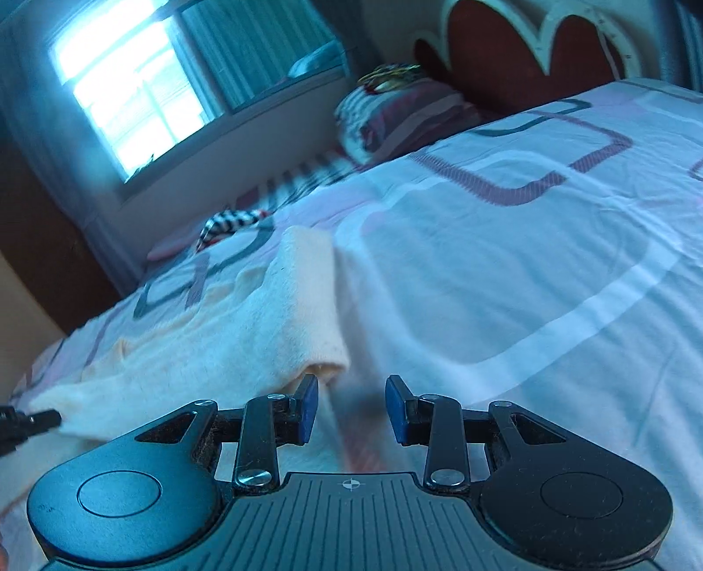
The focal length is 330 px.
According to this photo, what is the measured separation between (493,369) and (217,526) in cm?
14.1

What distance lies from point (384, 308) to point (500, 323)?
0.08 meters

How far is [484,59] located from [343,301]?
53.48 inches

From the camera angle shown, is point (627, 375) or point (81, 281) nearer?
point (627, 375)

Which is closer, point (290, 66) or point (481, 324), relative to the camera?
point (481, 324)

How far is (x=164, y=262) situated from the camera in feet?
4.80

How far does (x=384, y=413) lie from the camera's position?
156mm

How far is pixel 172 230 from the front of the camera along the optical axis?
172.4 cm

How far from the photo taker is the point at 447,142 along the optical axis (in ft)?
1.34

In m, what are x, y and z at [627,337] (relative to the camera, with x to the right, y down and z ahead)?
(0.142, 0.017, 0.124)

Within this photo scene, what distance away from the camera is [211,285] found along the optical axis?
33.4 centimetres

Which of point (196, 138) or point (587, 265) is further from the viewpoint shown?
point (196, 138)

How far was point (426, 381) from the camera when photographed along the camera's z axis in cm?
15.9

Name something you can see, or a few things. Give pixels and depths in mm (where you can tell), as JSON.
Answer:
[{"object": "bed cover", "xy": [527, 263], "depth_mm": 191}, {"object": "sweater", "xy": [273, 316]}]

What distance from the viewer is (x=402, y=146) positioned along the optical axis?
45.11 inches

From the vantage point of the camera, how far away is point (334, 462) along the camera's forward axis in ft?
0.46

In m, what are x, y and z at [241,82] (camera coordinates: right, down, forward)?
(-0.823, -1.642, 1.927)

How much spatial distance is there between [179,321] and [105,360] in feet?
0.47
